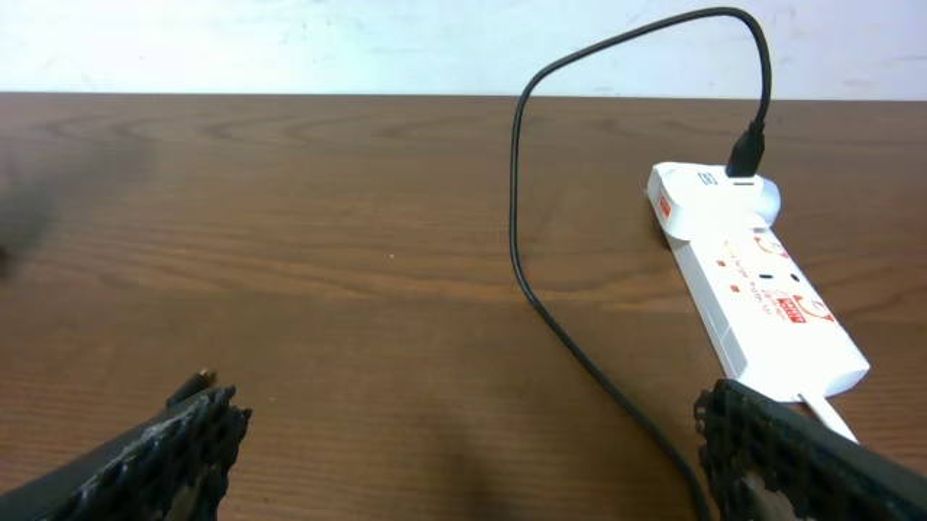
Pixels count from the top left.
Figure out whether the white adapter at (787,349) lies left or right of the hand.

right

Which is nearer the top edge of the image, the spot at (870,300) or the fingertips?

the spot at (870,300)

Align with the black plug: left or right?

right

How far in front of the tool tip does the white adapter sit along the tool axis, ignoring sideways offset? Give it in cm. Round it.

12 cm

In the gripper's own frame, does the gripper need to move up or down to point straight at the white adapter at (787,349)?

down

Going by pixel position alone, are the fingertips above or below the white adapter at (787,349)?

below

